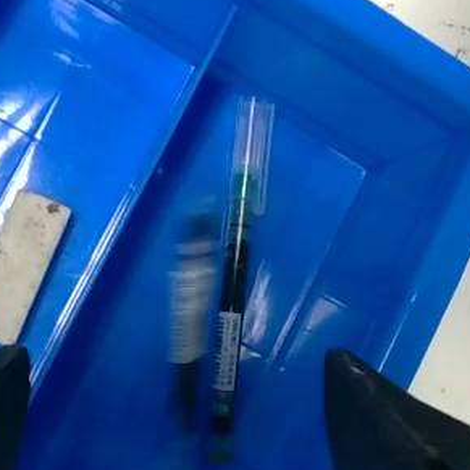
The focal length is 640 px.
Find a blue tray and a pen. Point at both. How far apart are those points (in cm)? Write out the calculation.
Blue tray: pixel (67, 54), depth ≈ 23.8 cm
Pen: pixel (249, 172), depth ≈ 24.7 cm
Difference in the image plane ≈ 8.1 cm
Depth difference = 24.7 - 23.8 = 0.9 cm
Total distance = sqrt(difference in the image plane^2 + depth difference^2) = sqrt(8.1^2 + 0.9^2) = 8.1 cm
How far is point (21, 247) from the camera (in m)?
0.223
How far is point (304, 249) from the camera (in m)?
0.255
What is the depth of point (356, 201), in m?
0.256
